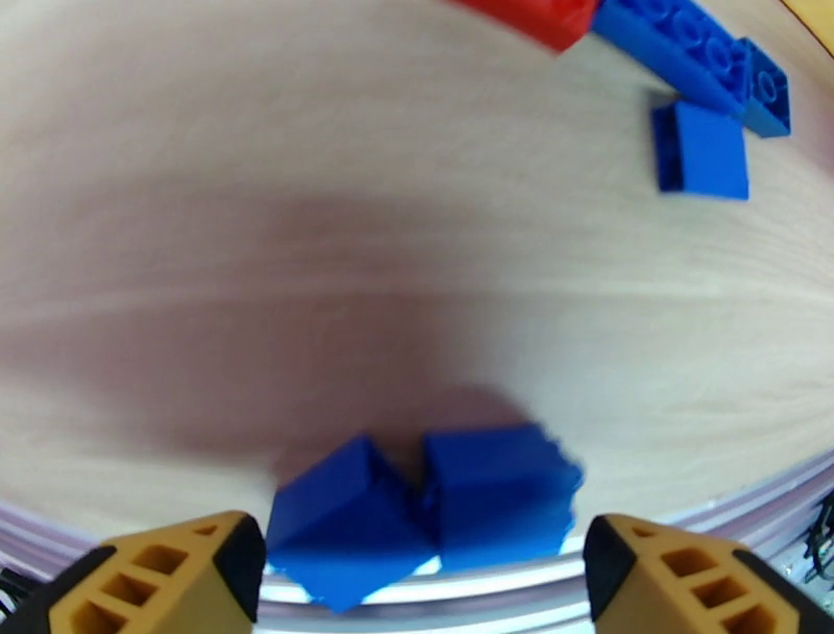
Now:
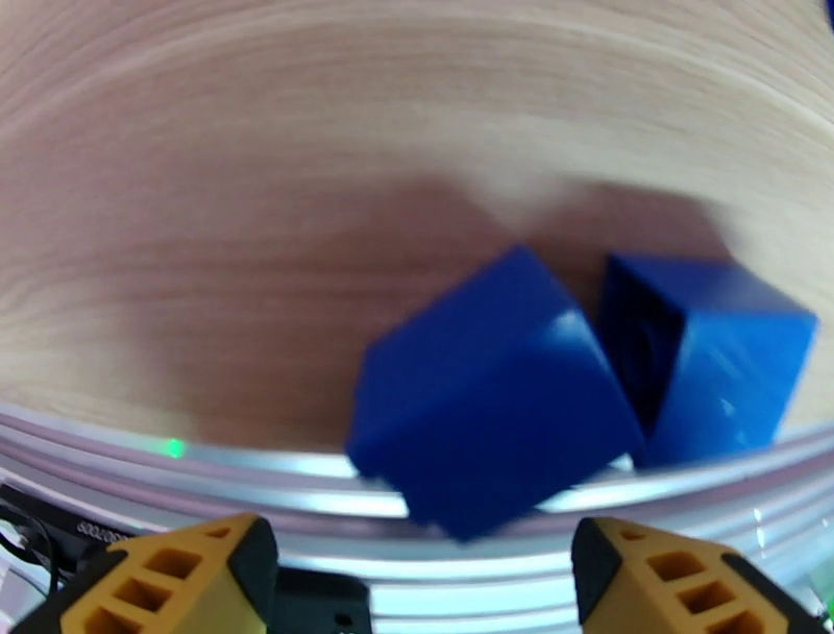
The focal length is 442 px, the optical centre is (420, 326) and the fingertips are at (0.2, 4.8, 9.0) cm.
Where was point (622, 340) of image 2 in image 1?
[431, 488]
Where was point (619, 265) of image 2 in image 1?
[428, 441]
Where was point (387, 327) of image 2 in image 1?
[283, 484]
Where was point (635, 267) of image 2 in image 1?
[436, 445]
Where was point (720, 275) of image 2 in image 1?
[507, 439]
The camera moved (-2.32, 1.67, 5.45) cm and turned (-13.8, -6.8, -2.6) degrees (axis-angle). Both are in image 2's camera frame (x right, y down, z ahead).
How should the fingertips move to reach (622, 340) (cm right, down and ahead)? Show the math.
Same point in image 1: (431, 488)
Lens distortion: too large to triangulate
Depth by eye ~ 7.8 cm
Right of the camera ~ 3.9 cm
Down from the camera ~ 0.3 cm
From the fingertips = (right, down, depth) - fingertips = (3.9, 0.3, 7.8) - (0.2, 4.8, 9.0) = (3.7, -4.5, -1.2) cm
Between the fingers? no
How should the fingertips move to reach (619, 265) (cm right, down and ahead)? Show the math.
Same point in image 1: (428, 441)
Lens distortion: too large to triangulate
Depth by eye ~ 7.8 cm
Right of the camera ~ 3.9 cm
Down from the camera ~ -1.2 cm
From the fingertips = (right, down, depth) - fingertips = (3.9, -1.2, 7.8) - (0.2, 4.8, 9.0) = (3.7, -6.0, -1.2) cm
Between the fingers? no
